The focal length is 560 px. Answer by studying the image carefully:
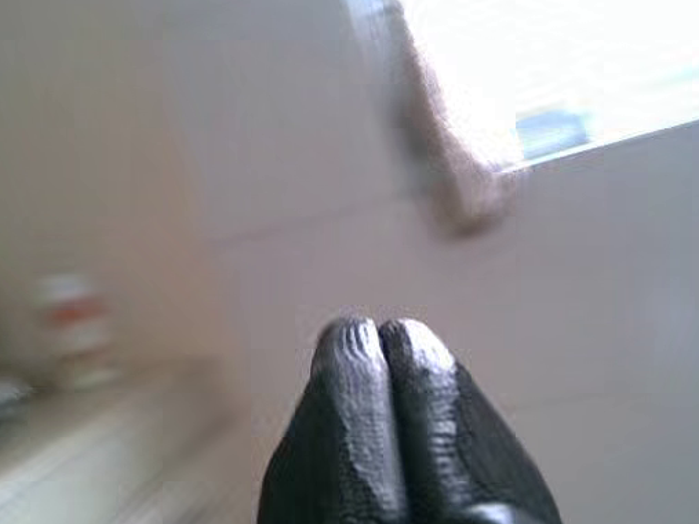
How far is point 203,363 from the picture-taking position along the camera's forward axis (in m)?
0.754

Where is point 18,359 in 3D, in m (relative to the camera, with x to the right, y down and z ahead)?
(-0.487, 0.143, 0.808)

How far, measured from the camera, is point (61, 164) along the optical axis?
29.78 inches

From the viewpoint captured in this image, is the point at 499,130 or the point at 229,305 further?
the point at 229,305

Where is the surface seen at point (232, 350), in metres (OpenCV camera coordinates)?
(-0.157, 0.119, 0.740)

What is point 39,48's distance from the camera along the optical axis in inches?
29.77

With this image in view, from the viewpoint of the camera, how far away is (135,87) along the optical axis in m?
0.737

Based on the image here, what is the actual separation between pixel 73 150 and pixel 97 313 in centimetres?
22.3

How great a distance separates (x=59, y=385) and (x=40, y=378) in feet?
0.283

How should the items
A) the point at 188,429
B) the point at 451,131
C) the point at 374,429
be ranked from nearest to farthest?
1. the point at 374,429
2. the point at 451,131
3. the point at 188,429

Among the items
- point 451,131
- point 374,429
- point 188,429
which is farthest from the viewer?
point 188,429

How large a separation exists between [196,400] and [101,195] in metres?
0.304

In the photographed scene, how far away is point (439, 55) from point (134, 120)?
0.405m

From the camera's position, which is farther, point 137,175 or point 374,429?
point 137,175

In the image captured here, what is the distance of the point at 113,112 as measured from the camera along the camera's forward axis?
74.1 cm

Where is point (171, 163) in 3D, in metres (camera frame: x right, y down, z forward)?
(-0.231, -0.128, 0.728)

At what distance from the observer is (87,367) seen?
2.385ft

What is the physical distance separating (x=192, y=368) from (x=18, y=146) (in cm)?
39.0

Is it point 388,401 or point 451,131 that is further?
point 451,131

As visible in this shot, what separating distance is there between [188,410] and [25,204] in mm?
368

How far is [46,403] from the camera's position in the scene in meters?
0.716

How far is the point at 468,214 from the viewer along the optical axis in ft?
1.885

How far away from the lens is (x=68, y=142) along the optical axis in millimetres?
753
